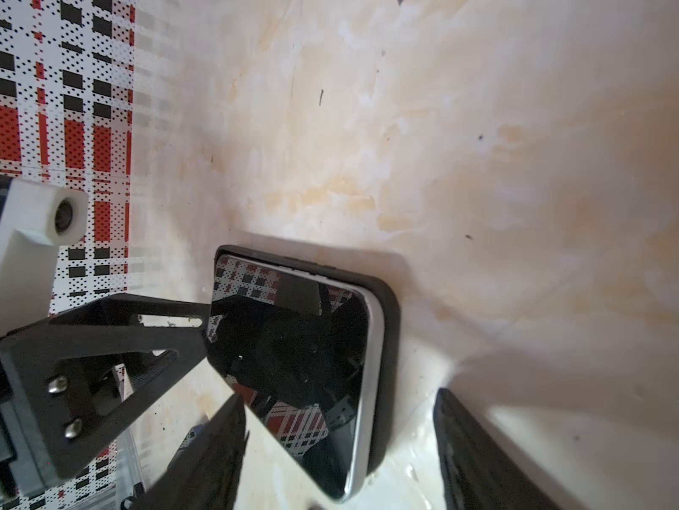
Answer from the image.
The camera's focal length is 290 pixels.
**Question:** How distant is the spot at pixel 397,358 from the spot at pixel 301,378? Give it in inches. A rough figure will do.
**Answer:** 2

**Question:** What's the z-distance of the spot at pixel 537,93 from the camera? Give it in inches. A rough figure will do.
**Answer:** 3

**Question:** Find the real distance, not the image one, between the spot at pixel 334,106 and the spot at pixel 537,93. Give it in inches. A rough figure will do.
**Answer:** 3

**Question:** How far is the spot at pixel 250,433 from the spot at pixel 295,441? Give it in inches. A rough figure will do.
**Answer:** 3

